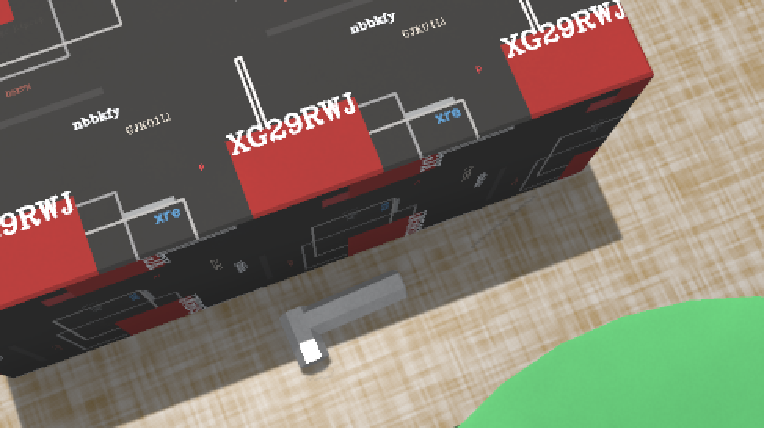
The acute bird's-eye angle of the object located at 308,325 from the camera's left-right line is 24°.
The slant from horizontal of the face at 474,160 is 90°.
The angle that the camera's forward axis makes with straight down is 17°.
